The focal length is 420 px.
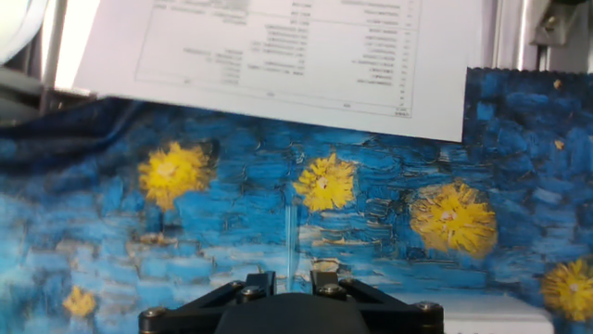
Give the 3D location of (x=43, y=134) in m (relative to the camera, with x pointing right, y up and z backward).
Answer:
(-0.198, 0.023, -0.326)

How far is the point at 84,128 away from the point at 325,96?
0.189m

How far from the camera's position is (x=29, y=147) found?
13.12 inches

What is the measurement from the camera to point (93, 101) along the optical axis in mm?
311

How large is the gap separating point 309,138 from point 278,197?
0.053m

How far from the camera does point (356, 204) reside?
332 millimetres

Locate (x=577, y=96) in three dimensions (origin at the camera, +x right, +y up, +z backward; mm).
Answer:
(224, 53, -338)

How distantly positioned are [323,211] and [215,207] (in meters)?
0.087

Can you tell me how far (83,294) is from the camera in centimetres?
32.9

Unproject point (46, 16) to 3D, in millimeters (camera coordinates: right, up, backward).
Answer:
(-207, 121, -345)

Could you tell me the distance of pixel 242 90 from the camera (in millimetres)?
325

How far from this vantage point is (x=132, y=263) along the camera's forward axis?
331mm

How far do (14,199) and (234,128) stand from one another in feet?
0.599

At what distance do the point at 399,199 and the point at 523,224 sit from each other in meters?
0.098

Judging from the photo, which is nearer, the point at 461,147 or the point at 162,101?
the point at 162,101

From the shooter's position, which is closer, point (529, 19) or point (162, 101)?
point (162, 101)

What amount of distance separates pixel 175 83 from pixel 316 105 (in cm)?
10.9

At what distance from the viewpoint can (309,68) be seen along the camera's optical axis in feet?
1.099

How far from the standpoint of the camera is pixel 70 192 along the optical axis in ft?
1.092

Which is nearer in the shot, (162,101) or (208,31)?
(162,101)

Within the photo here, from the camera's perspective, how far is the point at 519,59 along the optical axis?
1.116 feet
